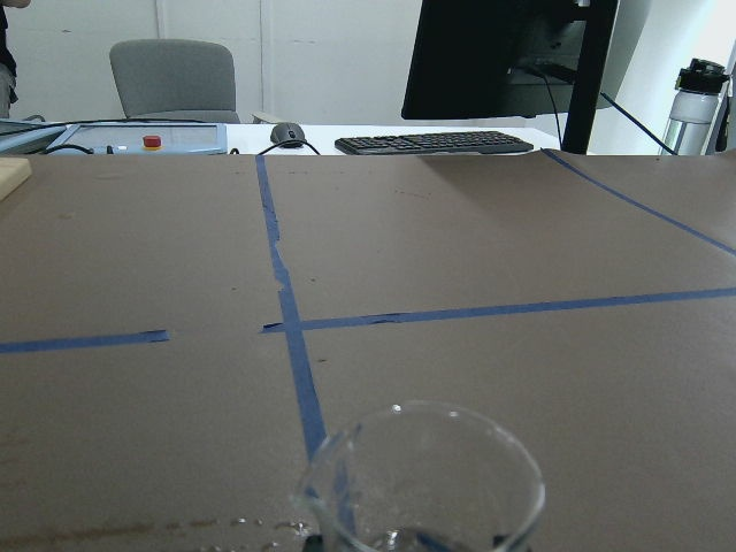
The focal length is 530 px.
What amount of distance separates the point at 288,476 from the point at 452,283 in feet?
0.681

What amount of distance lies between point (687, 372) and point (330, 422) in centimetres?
21.1

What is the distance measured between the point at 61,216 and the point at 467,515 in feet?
1.360

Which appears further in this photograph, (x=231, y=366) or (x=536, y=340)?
(x=536, y=340)

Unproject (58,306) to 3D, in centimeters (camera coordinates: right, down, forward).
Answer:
(-19.2, 2.0, 32.7)

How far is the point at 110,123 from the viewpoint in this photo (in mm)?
1093

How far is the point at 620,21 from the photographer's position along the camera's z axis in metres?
0.854

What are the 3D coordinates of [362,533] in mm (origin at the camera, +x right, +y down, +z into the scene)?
(-2, 96, 197)

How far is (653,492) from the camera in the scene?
227 millimetres

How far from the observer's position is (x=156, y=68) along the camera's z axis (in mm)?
1896

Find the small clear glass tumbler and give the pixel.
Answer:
[423, 484]

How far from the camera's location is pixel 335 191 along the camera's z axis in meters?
0.562

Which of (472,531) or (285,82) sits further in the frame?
(285,82)

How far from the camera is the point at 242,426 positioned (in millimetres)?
247

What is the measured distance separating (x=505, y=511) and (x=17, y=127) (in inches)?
44.72

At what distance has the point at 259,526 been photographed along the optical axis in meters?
0.200

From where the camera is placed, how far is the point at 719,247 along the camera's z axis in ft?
1.615

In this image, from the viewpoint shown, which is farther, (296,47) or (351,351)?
(296,47)
